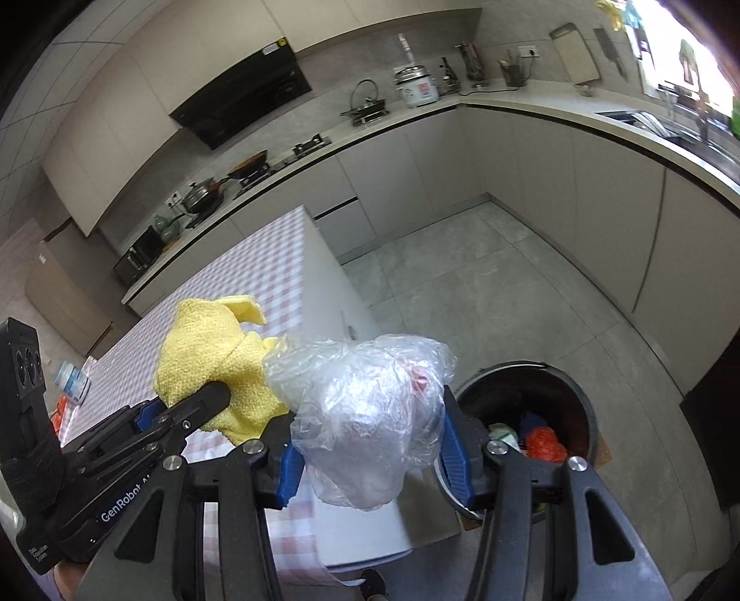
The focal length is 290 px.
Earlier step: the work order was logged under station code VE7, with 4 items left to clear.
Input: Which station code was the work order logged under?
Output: Station code VE7
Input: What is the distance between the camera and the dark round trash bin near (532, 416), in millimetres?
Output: About 443 mm
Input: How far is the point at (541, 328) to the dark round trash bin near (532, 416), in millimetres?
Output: About 827 mm
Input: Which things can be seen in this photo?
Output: In view are a gripper, a clear plastic bag, a yellow cloth, a checkered tablecloth, a dark round bin, cabinets, pots, a stove, a range hood and a sink.
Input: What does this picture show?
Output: A gripper holds a crumpled clear plastic bag near a dark round bin in a kitchen with light cabinets and a checkered tablecloth.
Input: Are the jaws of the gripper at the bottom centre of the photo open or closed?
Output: They are open, with a crumpled clear plastic bag held between them.
